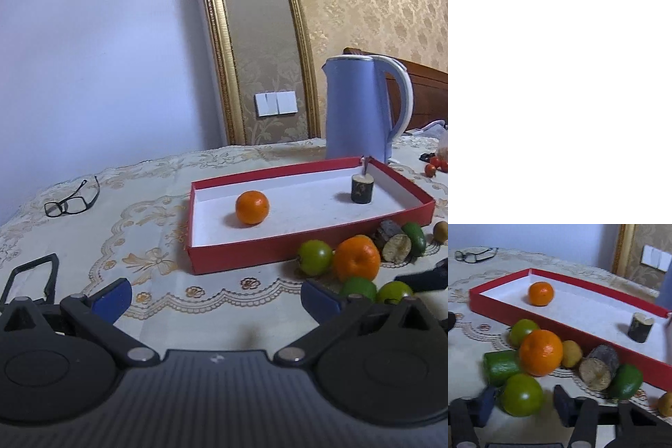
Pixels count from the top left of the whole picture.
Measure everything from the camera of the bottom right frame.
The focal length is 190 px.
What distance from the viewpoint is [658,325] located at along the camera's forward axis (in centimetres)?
34.0

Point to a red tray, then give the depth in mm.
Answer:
(578, 333), 211 mm

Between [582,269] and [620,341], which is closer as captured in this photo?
[620,341]

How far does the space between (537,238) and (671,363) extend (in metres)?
0.960

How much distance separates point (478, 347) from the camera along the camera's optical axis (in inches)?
8.27

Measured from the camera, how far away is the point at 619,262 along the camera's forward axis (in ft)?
2.738

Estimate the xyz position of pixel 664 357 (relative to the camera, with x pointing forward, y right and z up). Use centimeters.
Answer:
(25.8, 15.6, -3.0)

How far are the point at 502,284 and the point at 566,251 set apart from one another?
0.733 m

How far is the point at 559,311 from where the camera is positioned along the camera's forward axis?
1.033 feet

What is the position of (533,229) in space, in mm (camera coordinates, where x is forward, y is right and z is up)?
(944, -119, 577)

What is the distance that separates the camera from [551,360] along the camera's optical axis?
17.5 centimetres

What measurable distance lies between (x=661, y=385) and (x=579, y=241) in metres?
0.908

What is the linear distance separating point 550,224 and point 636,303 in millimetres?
791

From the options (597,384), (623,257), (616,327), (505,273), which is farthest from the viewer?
(623,257)

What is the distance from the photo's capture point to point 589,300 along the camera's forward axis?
0.379 meters

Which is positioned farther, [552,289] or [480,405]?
[552,289]

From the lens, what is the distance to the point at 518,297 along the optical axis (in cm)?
34.2

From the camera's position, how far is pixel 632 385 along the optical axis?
17.2 cm
